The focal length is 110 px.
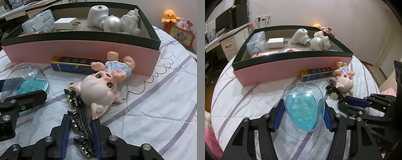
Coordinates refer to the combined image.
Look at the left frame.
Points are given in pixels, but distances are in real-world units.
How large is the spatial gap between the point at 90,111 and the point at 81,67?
0.215 ft

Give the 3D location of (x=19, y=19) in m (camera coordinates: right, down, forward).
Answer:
(-1.306, -1.123, 1.398)

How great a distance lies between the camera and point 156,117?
4.54 inches

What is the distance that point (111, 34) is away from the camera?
0.417 feet

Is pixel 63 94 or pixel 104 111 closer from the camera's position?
pixel 104 111

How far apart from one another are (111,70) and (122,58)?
1.43 inches

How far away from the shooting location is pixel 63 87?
0.15 meters

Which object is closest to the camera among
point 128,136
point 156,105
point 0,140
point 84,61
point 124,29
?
point 0,140

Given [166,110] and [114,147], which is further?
[166,110]

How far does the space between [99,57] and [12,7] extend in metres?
2.42

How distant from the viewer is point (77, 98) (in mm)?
119

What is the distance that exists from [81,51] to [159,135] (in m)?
0.14

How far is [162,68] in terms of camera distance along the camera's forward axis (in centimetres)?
17.0

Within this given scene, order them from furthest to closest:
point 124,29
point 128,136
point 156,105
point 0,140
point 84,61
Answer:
point 124,29, point 84,61, point 156,105, point 128,136, point 0,140

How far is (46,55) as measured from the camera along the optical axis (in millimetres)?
167

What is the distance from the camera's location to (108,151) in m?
0.07

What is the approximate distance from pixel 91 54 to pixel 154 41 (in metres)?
0.09

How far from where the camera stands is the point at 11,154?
0.04 m

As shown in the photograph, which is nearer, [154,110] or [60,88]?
[154,110]

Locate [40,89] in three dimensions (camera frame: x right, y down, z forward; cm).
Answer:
(-7.3, 1.2, 13.0)

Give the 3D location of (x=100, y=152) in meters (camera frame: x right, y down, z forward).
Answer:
(0.003, 0.047, 0.064)

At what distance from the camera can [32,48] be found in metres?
0.16

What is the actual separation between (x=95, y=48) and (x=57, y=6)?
28.6 cm
